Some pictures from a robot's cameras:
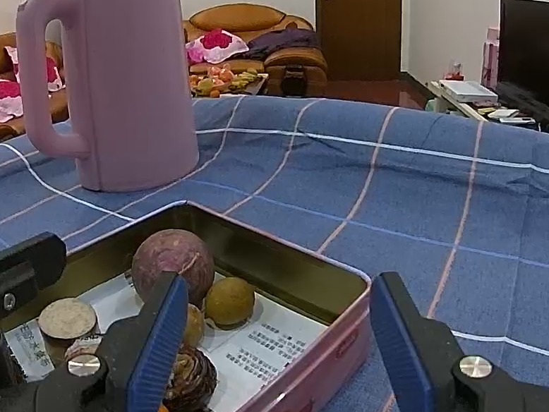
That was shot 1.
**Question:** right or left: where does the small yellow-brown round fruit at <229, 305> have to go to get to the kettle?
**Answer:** Left

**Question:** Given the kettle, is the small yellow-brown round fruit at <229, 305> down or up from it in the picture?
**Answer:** Down

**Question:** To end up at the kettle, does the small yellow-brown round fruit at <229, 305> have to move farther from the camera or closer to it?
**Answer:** Farther

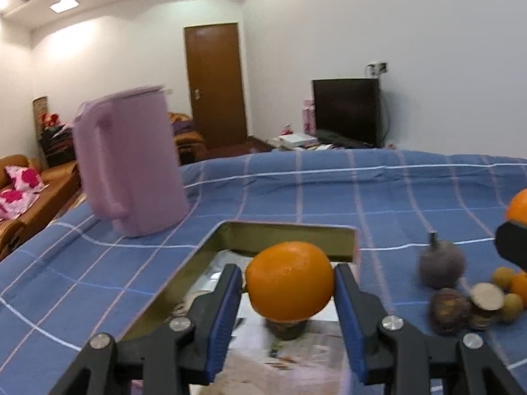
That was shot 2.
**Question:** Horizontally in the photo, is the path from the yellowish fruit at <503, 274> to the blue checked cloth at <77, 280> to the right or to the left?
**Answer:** Left

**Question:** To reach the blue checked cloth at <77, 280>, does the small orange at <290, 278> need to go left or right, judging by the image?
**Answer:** Left

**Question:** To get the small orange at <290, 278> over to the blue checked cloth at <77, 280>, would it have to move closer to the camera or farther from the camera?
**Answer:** Farther

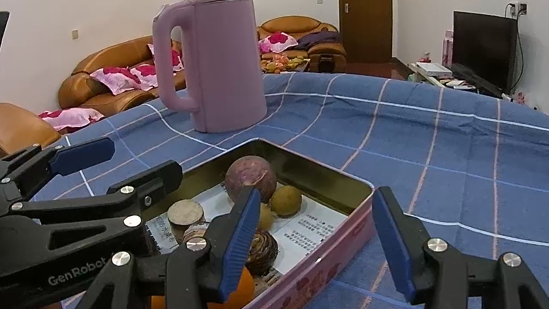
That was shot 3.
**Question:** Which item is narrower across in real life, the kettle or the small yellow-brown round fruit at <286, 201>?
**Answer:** The small yellow-brown round fruit

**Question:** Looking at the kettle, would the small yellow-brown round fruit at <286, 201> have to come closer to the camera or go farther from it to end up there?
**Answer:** Farther

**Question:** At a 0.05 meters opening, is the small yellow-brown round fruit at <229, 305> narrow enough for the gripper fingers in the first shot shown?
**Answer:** Yes

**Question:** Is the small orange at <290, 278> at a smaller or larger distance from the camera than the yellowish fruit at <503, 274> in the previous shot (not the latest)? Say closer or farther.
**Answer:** Closer

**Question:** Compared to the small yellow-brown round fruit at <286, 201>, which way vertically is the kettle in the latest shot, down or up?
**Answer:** Up

